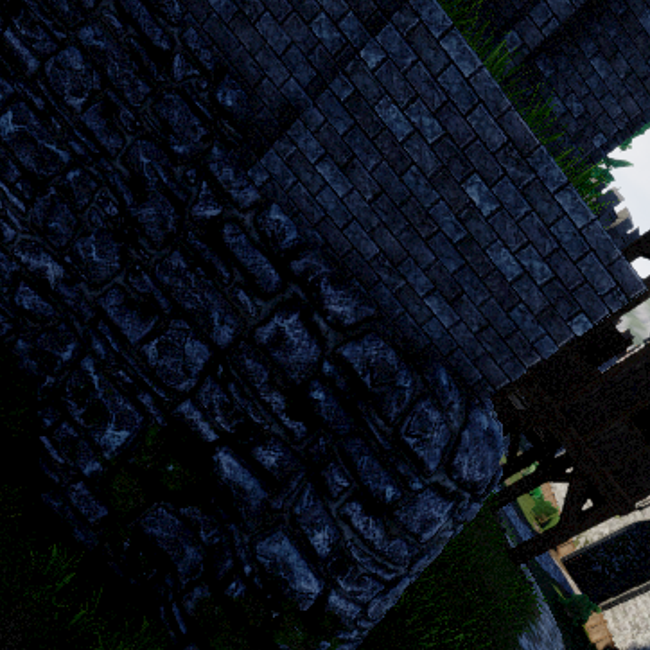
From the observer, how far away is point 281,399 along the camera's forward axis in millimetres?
6261

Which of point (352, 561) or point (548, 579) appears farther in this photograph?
point (548, 579)

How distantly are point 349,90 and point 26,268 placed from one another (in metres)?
3.87

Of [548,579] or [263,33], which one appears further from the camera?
[548,579]

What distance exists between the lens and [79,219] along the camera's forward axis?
20.7 ft

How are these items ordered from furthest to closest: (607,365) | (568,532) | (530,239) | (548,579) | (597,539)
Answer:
(607,365), (597,539), (548,579), (568,532), (530,239)

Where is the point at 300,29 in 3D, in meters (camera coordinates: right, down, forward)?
(-0.26, -2.72, 5.98)

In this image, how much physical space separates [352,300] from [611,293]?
98.5 inches

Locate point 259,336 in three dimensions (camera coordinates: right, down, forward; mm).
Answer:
(-718, 159, 6209)

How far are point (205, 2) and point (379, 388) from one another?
13.6 feet

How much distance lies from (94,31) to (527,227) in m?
4.65

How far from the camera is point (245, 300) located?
621 centimetres

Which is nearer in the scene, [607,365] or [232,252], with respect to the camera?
[232,252]

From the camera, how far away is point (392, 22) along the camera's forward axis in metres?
5.76

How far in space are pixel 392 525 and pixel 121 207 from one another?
4.48 metres

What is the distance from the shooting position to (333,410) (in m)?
6.20

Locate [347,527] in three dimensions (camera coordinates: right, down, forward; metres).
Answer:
(0.24, 2.22, 6.03)

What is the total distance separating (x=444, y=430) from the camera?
19.8 ft

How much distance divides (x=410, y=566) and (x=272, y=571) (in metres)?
1.59

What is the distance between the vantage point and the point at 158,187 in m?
6.25

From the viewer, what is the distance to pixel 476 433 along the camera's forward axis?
242 inches

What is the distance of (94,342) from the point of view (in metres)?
6.36

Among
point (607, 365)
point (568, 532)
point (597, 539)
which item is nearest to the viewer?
point (568, 532)
